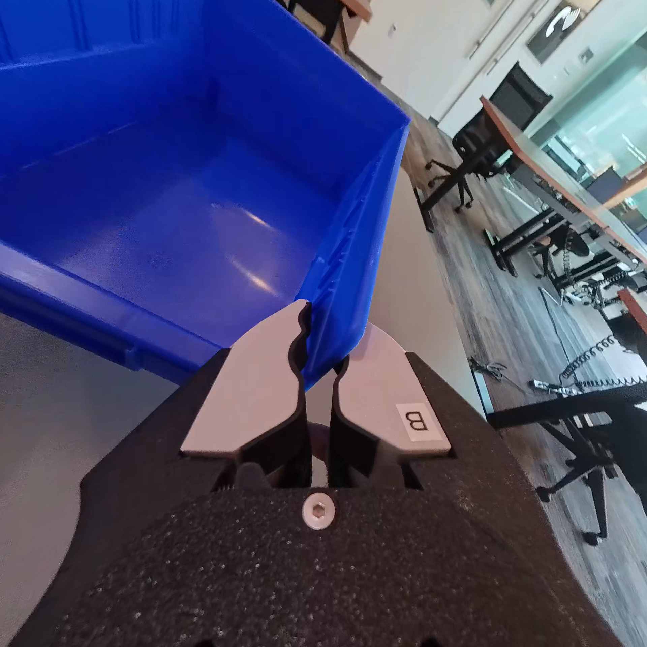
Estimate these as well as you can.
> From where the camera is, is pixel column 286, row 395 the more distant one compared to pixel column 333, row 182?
No
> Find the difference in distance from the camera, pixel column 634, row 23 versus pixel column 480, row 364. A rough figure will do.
It's 165 centimeters deeper.
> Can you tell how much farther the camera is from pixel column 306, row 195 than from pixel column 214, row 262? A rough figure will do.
Just about 9 centimeters.
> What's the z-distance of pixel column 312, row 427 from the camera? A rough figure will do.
Close to 18 centimeters.
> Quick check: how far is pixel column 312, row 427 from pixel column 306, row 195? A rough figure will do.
About 24 centimeters, straight-line.
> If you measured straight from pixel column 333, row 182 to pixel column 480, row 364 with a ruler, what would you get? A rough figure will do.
The distance is about 171 centimeters.
